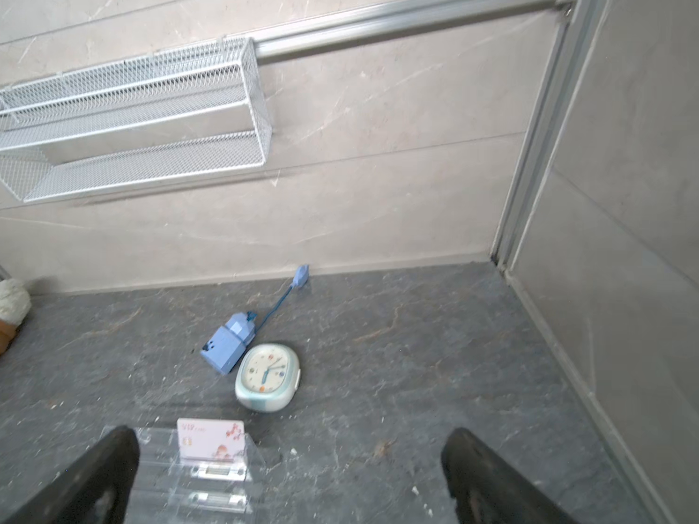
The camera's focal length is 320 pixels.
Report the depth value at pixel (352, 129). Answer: approximately 546 mm
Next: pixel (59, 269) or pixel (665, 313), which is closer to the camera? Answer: pixel (665, 313)
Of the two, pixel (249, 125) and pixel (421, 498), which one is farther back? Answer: pixel (249, 125)
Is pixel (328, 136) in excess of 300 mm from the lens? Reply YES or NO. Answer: YES
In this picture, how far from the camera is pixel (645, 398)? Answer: approximately 465 mm
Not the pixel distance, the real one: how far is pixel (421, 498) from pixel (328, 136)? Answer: approximately 510 mm
